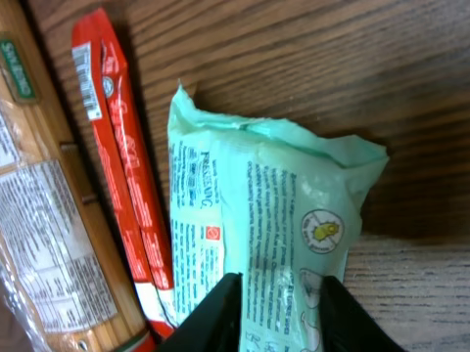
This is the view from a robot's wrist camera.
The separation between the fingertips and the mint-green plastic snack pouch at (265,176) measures 3 cm.
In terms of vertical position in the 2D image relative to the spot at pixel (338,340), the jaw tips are further up.
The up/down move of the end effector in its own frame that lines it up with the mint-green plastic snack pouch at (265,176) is 3 cm up.
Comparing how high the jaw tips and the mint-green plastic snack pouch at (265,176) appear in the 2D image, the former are lower.
